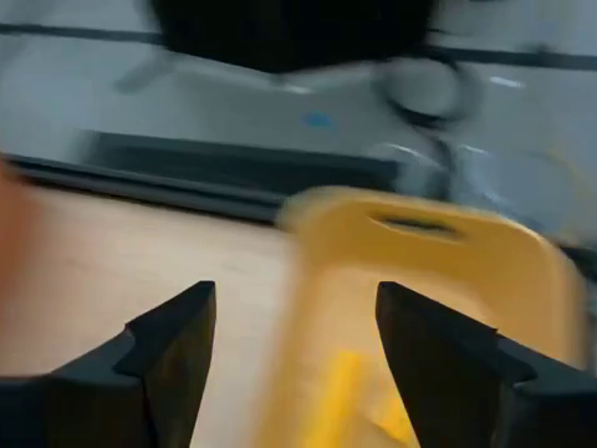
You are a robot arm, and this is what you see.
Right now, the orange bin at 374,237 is 15.4 cm from the gripper tips.
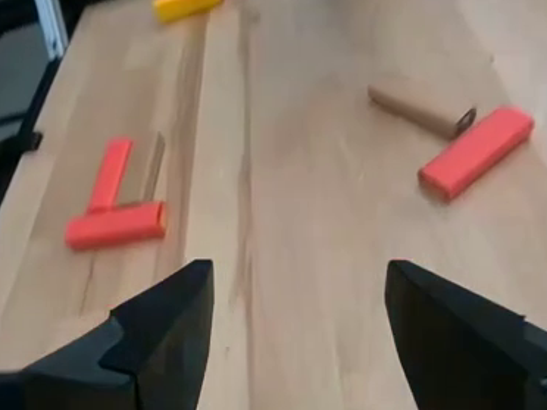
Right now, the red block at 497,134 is 23.3 cm from the gripper tips.
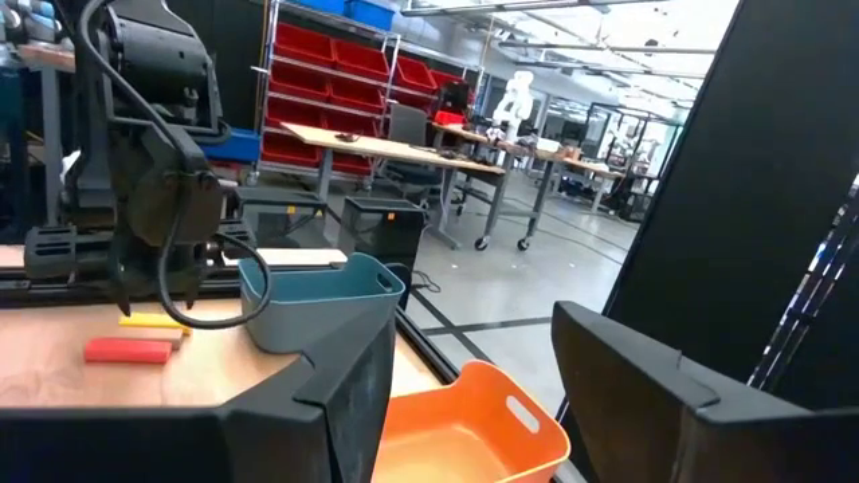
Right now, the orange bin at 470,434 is 39.8 cm from the gripper tips.
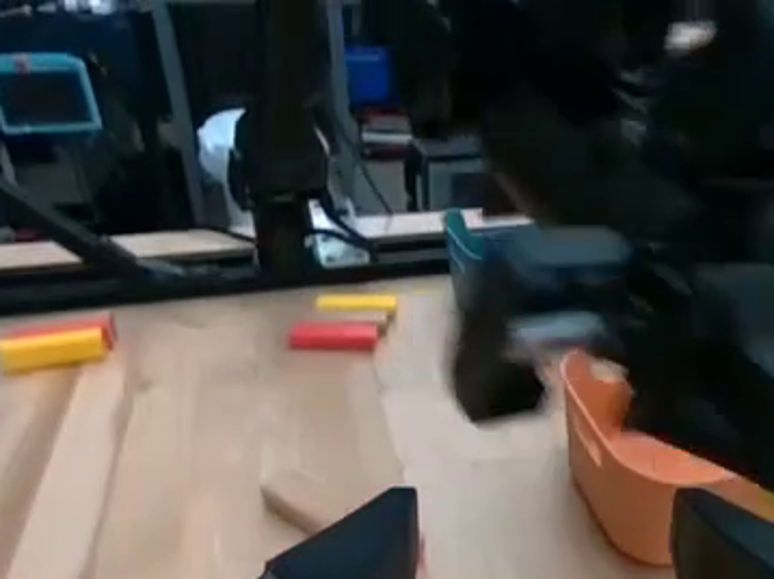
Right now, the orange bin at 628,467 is 26.5 cm from the gripper tips.
